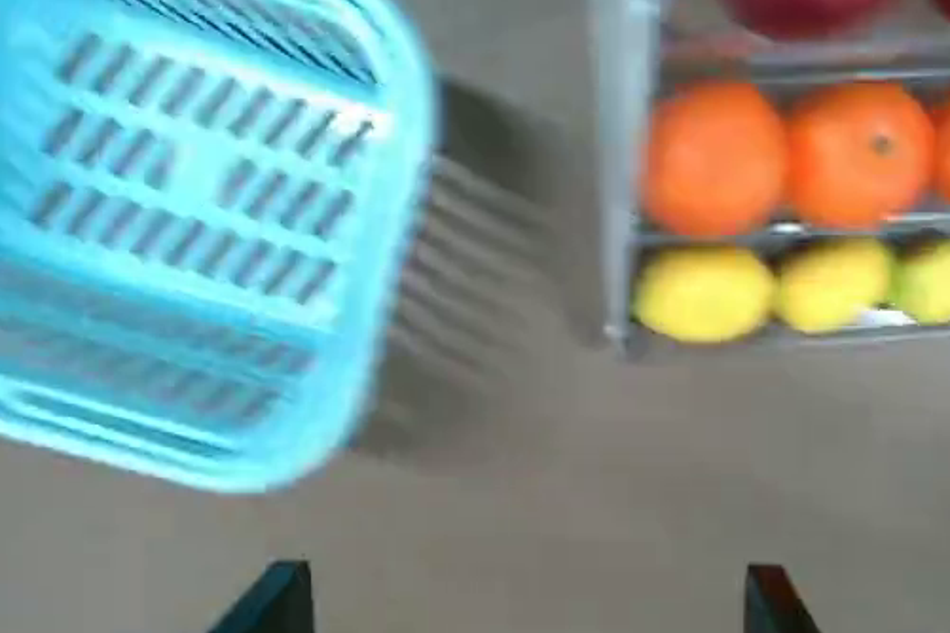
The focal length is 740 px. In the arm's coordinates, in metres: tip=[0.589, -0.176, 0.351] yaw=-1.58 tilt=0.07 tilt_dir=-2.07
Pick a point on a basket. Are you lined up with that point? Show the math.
Basket: at (200, 107)
Where the gripper would land: (535, 328)
Offset right in the picture ≈ -0.211 m
Offset up in the picture ≈ 0.147 m
Picture right, in the arm's axes = (cos(yaw), sin(yaw)) = (cos(-1.58), sin(-1.58)) = (-0.009, -1.000)
Picture up, in the arm's axes = (-sin(yaw), cos(yaw)) = (1.000, -0.009)
Move = offset right × picture right + offset up × picture up = -0.211 × (-0.009, -1.000) + 0.147 × (1.000, -0.009) = (0.149, 0.210) m
Goal = tip + move = (0.589, -0.176) + (0.149, 0.210) = (0.738, 0.034) m
Length of the move = √(0.149² + 0.210²) = 0.257 m
Lined up (within 0.02 m)? 0.257 ≥ 0.02, so no
